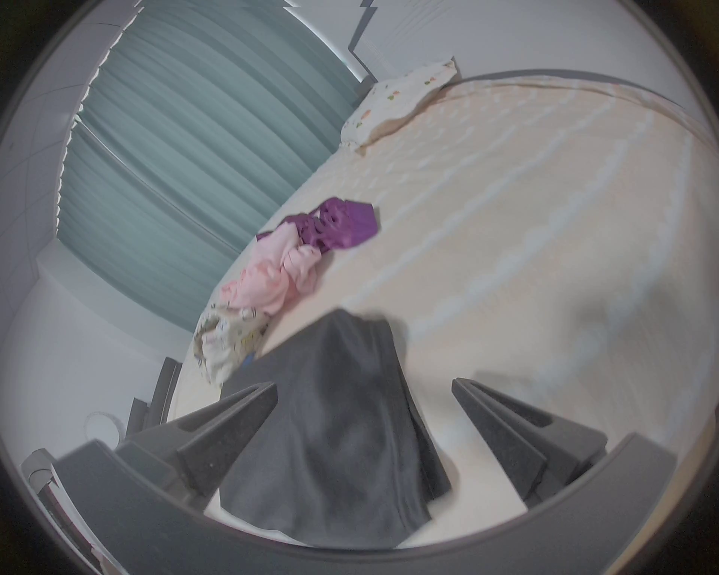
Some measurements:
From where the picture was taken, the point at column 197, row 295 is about 71.2 inches away.
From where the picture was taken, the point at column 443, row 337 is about 5.0 inches away.
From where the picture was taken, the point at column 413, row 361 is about 5.2 inches away.
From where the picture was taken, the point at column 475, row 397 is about 2.8 inches away.
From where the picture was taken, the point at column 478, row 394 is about 2.8 inches away.
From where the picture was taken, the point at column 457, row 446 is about 3.3 inches away.
